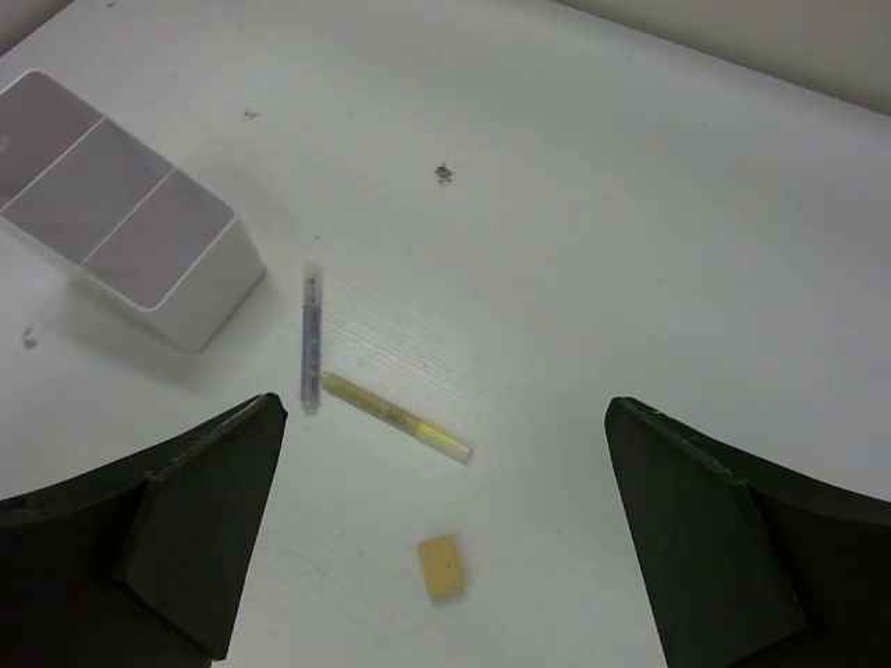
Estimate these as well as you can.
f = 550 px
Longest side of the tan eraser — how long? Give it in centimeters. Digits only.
3.2
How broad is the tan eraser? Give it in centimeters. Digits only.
2.3
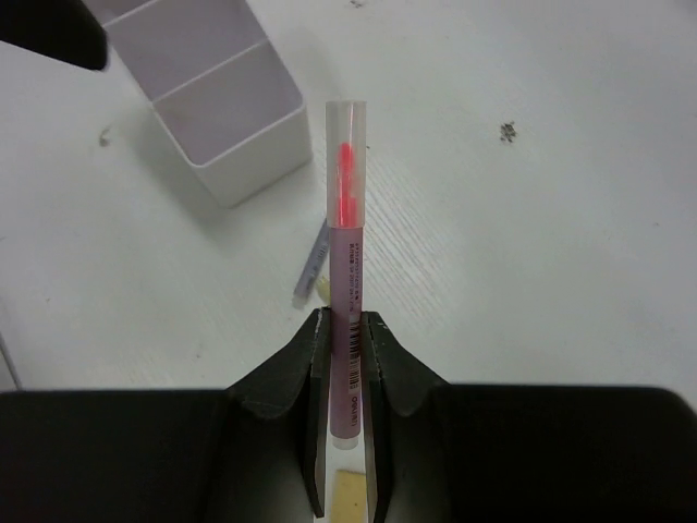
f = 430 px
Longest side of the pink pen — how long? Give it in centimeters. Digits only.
11.9
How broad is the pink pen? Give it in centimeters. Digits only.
1.0
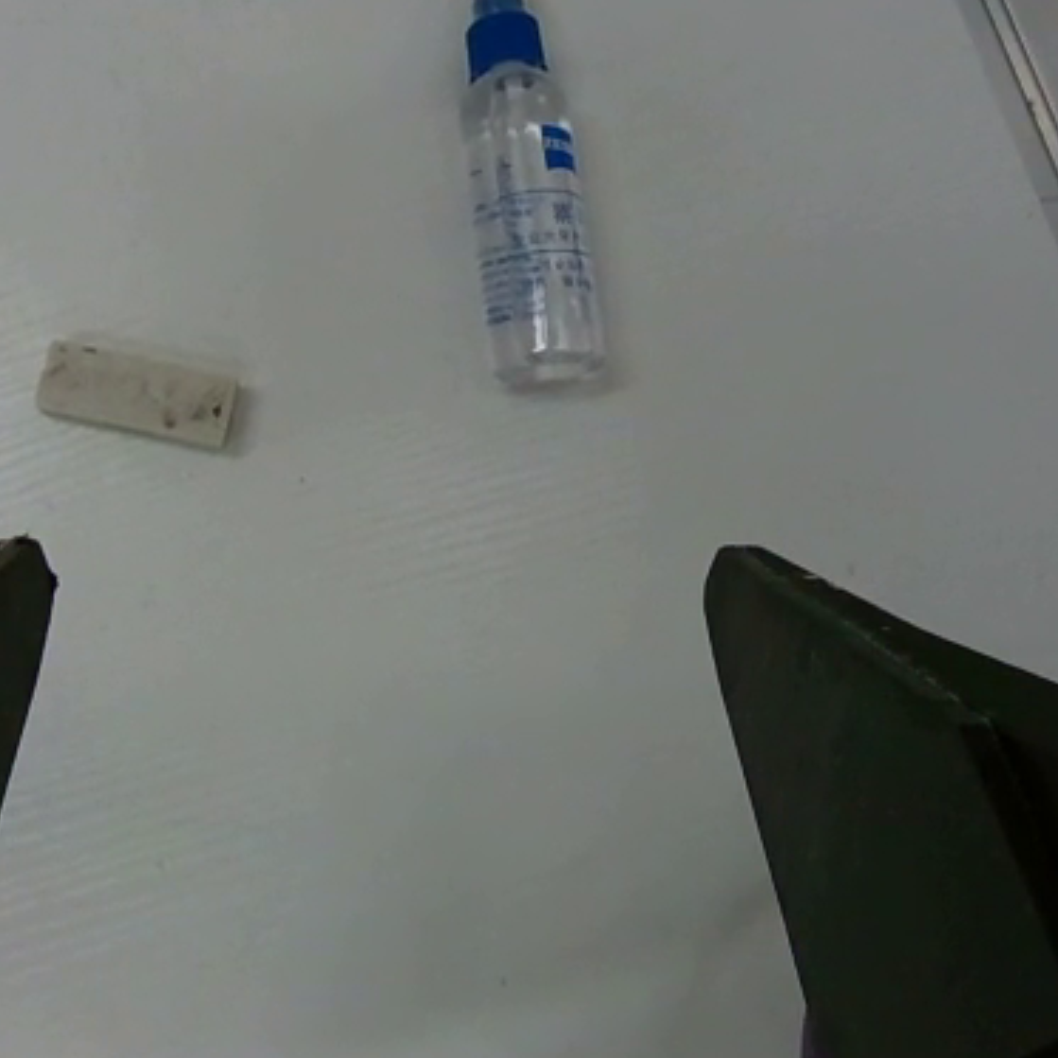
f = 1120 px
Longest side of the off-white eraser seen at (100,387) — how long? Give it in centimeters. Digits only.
5.4
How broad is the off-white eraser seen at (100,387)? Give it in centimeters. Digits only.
2.0
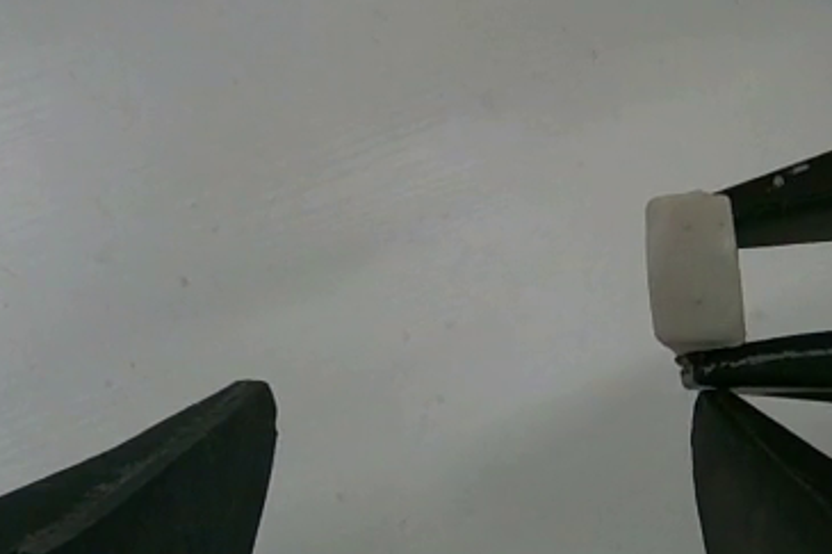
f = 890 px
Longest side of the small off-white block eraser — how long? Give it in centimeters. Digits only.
2.1
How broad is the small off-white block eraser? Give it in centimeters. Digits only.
1.2
